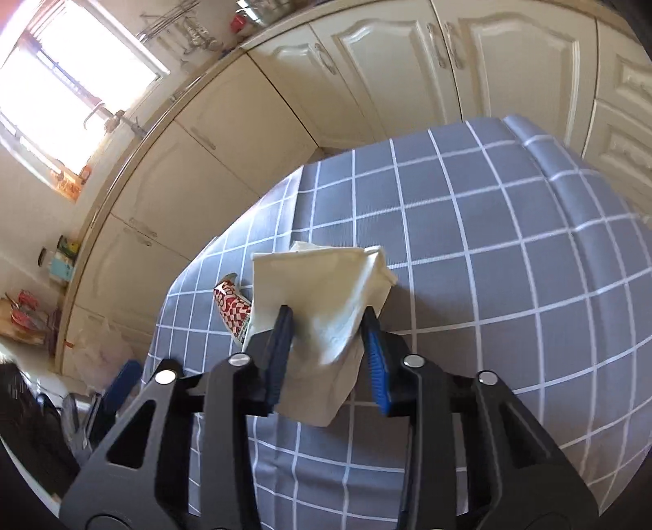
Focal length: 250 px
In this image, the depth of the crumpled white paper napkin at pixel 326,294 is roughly 11.1 cm.
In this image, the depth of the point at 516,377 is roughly 8.4 cm.
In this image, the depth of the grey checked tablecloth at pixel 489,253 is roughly 11.7 cm.
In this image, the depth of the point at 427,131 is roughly 17.5 cm.
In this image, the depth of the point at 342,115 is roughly 96.3 cm.
